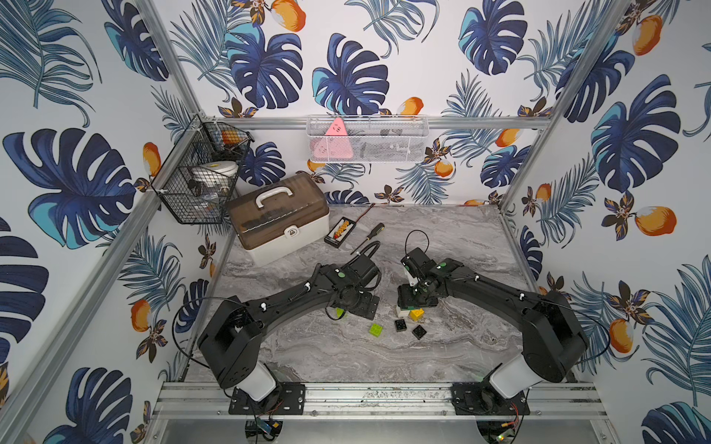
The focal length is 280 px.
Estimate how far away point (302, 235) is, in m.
0.99
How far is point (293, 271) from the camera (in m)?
1.03
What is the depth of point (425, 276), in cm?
66.5
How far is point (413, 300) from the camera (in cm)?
78.6
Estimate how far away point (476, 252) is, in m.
1.08
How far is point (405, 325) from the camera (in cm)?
87.8
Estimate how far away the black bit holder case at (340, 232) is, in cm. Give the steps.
Edge pixels: (330, 244), (349, 219)
Physical size ~ 13.4 cm
Size in pixels = sqrt((349 - 330)**2 + (244 - 219)**2) = 31 px
Distance = focal length * physical size / size in pixels = 280 * 13.4 / 31 = 121.0 cm
